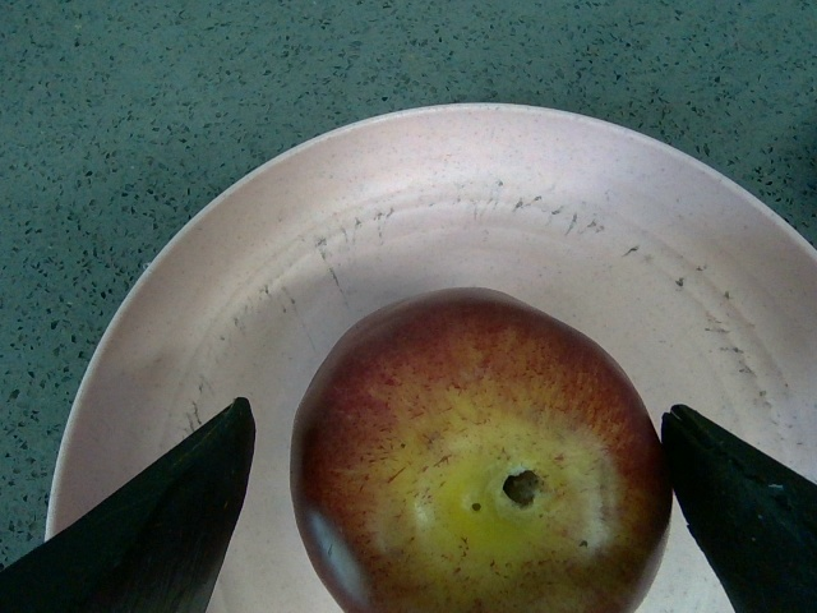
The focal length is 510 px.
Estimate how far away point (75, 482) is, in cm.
12.7
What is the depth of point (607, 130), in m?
0.153
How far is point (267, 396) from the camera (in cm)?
15.4
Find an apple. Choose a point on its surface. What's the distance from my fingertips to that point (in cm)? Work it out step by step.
Where the fingertips would meet: pixel (452, 421), depth ≈ 10.2 cm
Apple: pixel (480, 471), depth ≈ 8.1 cm
Forward = object depth − fingertip depth = 8.1 − 10.2 = -2.1 cm
Right of the fingertips ≈ 0.3 cm
Down from the fingertips ≈ 0.4 cm
Straight-line distance = √(forward² + right² + down²) = √((-2.1)² + 0.3² + 0.4²) = 2.2 cm
